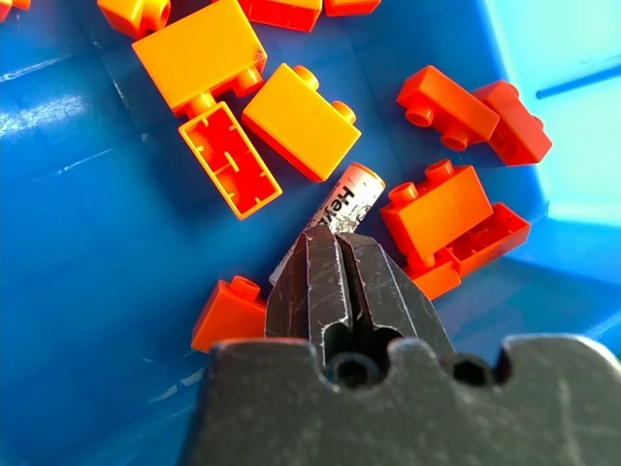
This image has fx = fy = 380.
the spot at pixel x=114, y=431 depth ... 4.7 in.
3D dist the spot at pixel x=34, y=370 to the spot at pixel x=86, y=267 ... 1.4 in.
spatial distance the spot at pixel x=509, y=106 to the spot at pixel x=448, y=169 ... 1.1 in.
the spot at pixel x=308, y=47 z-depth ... 4.9 in.
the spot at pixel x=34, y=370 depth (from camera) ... 4.5 in.
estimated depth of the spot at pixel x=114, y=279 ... 4.6 in.
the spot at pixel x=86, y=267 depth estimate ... 4.5 in.
